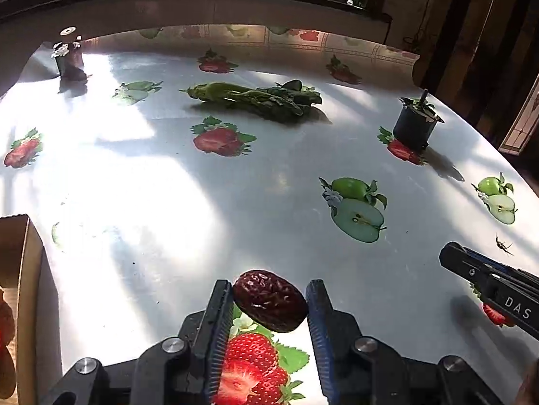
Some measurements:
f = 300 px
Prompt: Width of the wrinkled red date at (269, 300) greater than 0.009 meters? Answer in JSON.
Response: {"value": true}

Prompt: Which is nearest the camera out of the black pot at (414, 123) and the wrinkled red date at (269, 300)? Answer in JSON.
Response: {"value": "wrinkled red date"}

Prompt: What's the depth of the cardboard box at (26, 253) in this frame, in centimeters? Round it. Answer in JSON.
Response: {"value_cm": 16}

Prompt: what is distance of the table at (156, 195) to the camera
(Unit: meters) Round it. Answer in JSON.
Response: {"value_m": 0.26}

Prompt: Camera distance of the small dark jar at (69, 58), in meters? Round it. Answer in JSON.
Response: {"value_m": 0.40}

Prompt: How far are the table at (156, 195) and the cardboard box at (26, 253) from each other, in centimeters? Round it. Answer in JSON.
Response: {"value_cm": 13}

